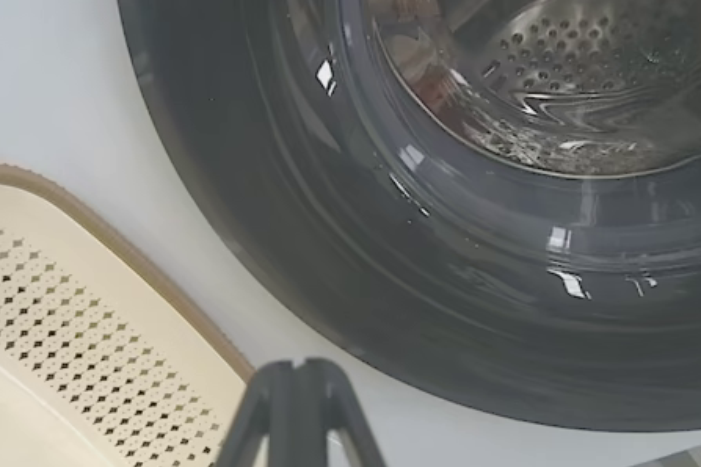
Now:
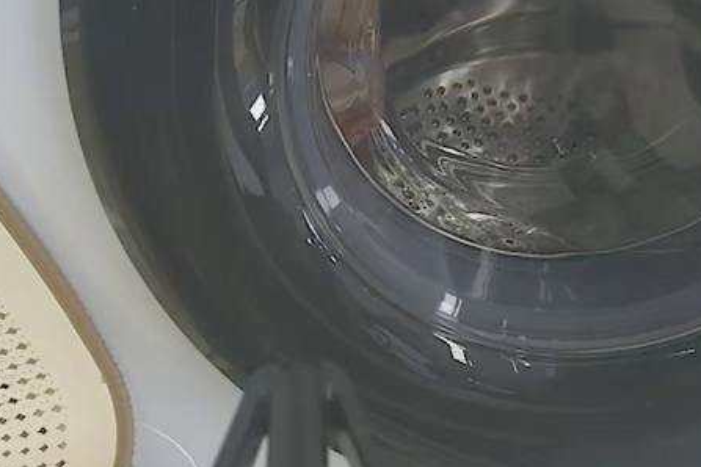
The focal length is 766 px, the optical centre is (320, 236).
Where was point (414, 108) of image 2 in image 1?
[495, 63]
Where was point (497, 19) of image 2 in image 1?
out of view
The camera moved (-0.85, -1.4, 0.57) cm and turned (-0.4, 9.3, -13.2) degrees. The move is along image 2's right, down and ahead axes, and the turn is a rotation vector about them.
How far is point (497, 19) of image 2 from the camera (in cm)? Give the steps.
Match in image 1: out of view, so can't triangulate
Depth by eye: about 37.2 cm
